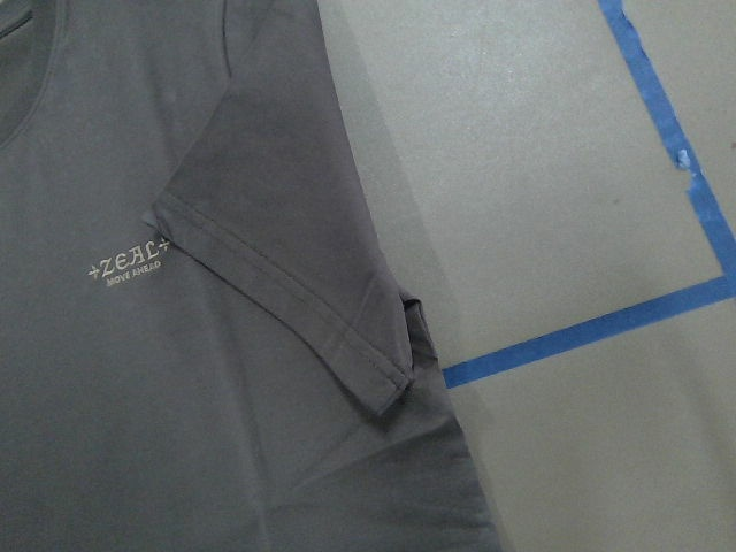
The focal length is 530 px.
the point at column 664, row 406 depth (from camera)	232 mm
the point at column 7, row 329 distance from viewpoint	314 mm
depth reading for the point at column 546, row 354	246 mm
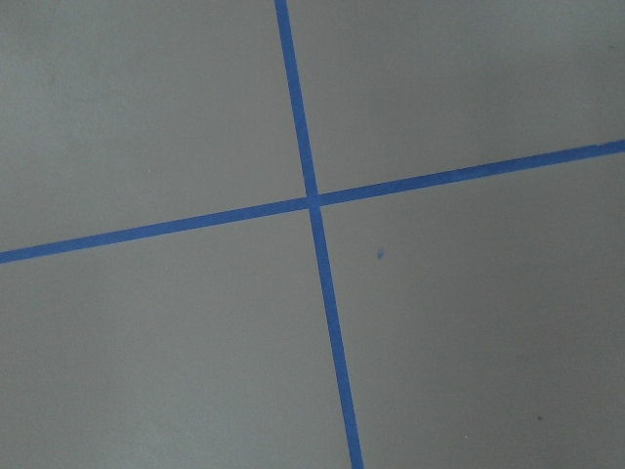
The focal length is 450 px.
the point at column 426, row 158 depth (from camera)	378 mm
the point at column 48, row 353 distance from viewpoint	408 mm
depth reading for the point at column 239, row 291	392 mm
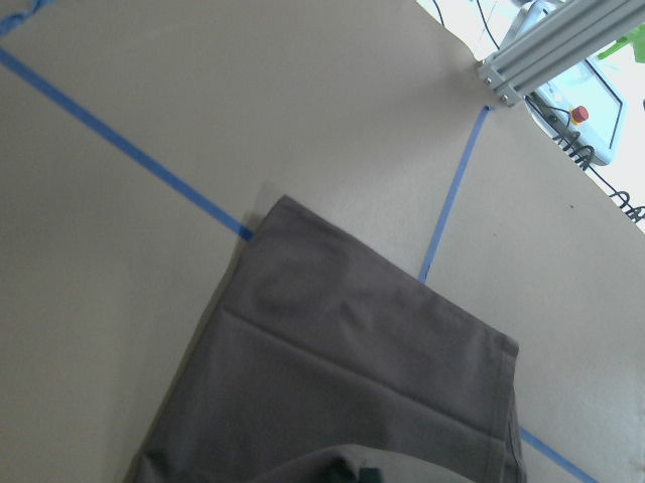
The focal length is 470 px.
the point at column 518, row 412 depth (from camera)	492 mm
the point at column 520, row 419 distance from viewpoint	491 mm
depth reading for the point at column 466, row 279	505 mm
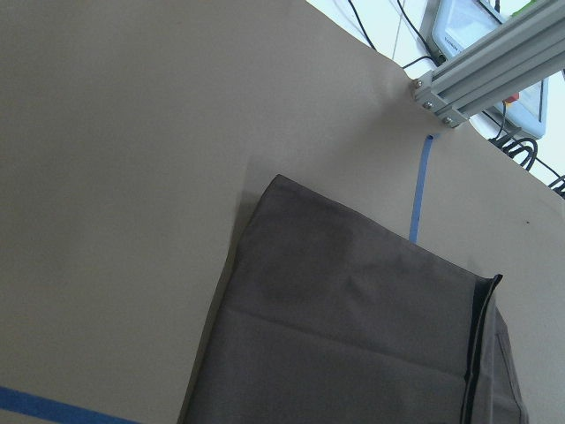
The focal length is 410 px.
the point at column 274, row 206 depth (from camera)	332 mm
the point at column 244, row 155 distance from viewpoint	334 mm
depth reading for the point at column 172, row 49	325 mm
